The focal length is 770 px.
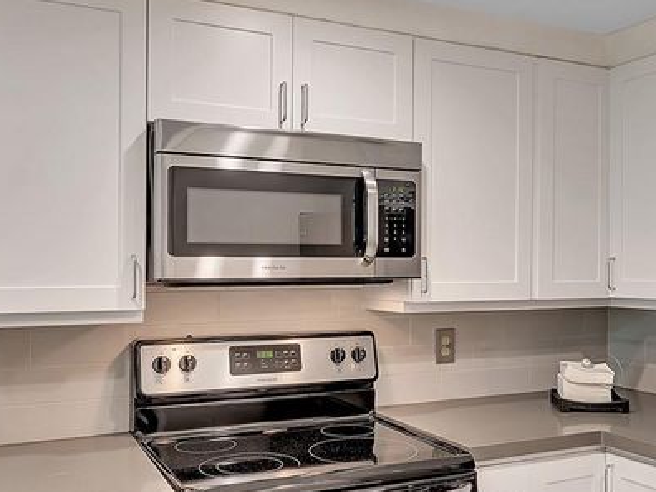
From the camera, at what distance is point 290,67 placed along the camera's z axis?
227 centimetres

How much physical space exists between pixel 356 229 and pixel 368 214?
6 cm

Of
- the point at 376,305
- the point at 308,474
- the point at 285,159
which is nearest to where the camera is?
the point at 308,474

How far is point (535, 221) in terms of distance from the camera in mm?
2632

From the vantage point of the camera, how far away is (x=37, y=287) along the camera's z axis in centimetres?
197

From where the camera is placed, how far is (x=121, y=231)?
207 cm

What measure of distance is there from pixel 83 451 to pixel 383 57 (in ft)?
4.70

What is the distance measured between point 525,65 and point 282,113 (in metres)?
0.93

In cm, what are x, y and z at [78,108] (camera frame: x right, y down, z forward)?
(-62, -34, 203)

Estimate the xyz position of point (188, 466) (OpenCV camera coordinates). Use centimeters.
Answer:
(-35, 56, 193)

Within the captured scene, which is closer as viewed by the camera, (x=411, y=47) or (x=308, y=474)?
(x=308, y=474)

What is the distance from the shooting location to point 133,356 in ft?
7.44

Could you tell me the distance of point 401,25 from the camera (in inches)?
95.6

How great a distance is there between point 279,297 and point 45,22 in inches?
41.1

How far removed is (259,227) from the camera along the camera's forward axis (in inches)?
85.1

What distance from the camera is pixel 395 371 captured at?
2711mm

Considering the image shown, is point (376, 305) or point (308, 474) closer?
point (308, 474)

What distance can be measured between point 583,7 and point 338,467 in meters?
1.65

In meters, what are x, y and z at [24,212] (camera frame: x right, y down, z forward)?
(-0.74, -0.08, 1.97)

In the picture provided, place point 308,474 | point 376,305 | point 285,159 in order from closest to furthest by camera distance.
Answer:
point 308,474 < point 285,159 < point 376,305

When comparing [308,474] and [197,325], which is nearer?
[308,474]

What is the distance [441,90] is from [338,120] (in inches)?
15.4

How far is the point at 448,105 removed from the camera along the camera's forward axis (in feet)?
8.18
